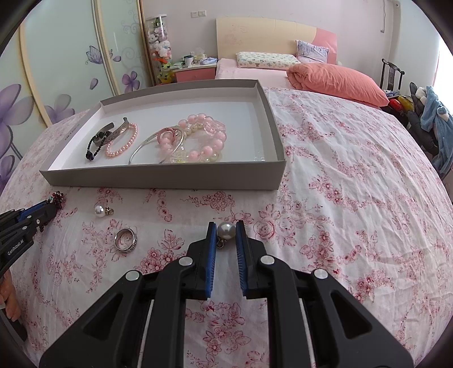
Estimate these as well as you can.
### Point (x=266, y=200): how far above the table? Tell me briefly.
Measured up from the table, point (x=266, y=200) is at 0 mm.

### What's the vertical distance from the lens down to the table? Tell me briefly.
The lens's height over the table is 121 mm.

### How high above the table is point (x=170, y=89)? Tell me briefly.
Relative to the table, the height of point (x=170, y=89) is 22 mm.

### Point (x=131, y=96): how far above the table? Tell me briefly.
Relative to the table, the height of point (x=131, y=96) is 22 mm.

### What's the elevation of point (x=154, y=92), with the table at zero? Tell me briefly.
Measured up from the table, point (x=154, y=92) is at 20 mm.

